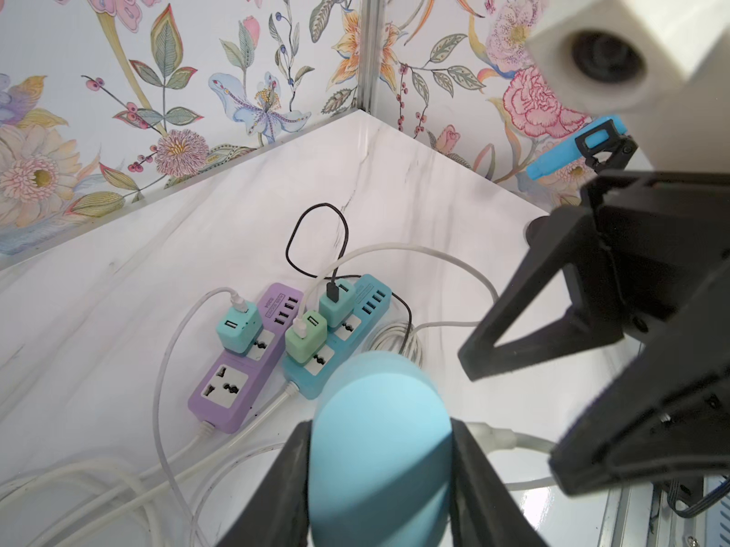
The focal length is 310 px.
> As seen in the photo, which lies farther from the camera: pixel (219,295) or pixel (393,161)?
Pixel (393,161) is further.
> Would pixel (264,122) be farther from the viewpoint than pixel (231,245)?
yep
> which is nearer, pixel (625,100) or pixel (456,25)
Pixel (625,100), it seems.
